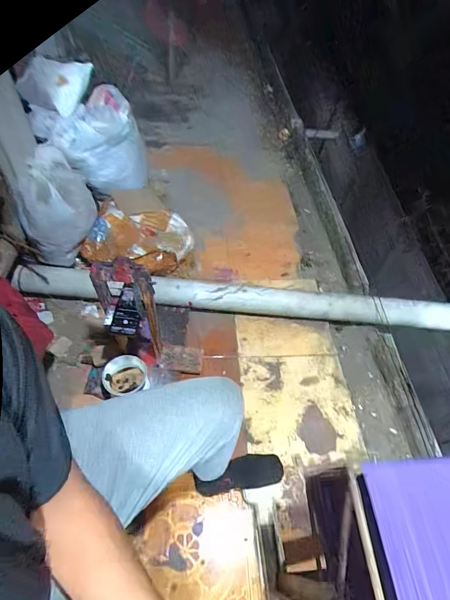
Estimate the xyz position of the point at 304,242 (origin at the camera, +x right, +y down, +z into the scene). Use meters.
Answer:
(0.429, -0.309, 1.831)

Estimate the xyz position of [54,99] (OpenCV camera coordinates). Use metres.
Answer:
(-0.627, -0.740, 1.247)

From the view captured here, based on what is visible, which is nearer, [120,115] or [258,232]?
[120,115]

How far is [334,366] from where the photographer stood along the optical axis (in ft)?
4.298

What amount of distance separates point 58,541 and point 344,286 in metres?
1.452

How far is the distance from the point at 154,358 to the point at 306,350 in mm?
590

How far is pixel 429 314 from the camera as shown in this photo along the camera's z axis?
1.383 m

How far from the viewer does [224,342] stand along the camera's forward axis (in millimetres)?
1358

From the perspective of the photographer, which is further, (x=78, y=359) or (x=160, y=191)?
(x=160, y=191)

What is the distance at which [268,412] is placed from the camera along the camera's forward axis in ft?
3.937

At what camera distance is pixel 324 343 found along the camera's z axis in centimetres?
137.4

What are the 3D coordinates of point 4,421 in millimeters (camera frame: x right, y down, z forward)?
(-185, 102, 284)

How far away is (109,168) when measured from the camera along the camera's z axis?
1.408 metres

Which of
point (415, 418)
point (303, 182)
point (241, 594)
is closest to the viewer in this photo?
point (241, 594)

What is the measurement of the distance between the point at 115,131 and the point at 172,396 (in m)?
1.128

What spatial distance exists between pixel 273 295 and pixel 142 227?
2.107 ft

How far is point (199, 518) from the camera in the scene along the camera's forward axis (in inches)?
38.63

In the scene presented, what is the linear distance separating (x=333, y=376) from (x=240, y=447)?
0.445 meters

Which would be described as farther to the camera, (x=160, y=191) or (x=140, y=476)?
(x=160, y=191)

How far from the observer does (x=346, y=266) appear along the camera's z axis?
1584 millimetres

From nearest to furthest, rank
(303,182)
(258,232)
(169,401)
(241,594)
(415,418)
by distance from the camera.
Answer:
(169,401) → (241,594) → (415,418) → (258,232) → (303,182)

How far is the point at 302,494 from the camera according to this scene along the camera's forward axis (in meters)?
1.035

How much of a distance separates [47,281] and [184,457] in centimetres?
105.8
